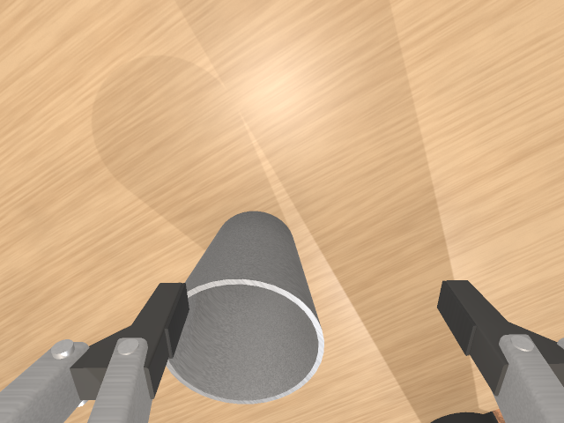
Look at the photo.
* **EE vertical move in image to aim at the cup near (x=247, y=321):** Down.
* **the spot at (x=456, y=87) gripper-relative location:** 10cm to the right, 5cm up and 15cm forward.
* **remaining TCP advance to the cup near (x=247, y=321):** 11cm.
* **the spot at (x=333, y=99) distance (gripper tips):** 16cm.
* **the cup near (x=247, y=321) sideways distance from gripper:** 3cm to the left.
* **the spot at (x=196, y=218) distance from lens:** 28cm.
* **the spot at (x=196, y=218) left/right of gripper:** Left.
